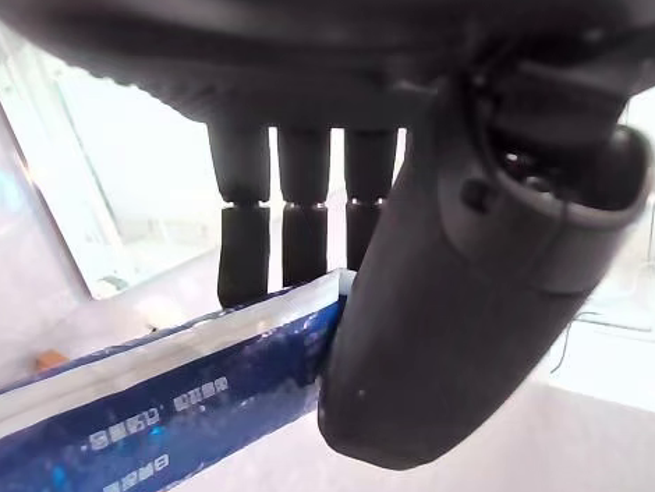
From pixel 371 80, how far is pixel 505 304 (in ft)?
0.121

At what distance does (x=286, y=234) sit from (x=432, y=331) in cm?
7.3

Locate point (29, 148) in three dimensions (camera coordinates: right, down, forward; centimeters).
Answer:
(-25.0, -8.1, 37.2)

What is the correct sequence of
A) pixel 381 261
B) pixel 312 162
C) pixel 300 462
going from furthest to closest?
pixel 300 462 → pixel 312 162 → pixel 381 261

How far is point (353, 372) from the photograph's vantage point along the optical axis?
0.082 meters

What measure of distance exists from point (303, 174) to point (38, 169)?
351mm

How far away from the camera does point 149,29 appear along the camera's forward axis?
0.049 m

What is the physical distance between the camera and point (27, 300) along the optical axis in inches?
14.93

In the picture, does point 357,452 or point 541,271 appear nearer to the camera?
point 541,271

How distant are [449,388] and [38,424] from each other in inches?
2.70

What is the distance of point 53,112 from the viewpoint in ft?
1.251

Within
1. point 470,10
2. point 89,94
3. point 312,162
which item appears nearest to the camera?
point 470,10

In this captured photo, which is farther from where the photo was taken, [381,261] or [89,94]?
[89,94]

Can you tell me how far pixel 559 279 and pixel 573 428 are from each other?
112.7 centimetres

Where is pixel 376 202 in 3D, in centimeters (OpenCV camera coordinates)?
(1.5, -1.3, 12.8)

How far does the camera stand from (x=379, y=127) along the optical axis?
2.64 inches

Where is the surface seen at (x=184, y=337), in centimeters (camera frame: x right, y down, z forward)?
(-3.0, 1.9, 8.8)

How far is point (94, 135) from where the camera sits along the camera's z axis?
0.403m

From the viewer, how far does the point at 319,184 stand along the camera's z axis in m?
0.128

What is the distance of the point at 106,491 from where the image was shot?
0.241 ft

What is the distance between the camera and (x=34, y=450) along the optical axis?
0.066 m

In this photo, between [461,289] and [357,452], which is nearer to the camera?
[461,289]

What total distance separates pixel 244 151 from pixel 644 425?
3.838 ft
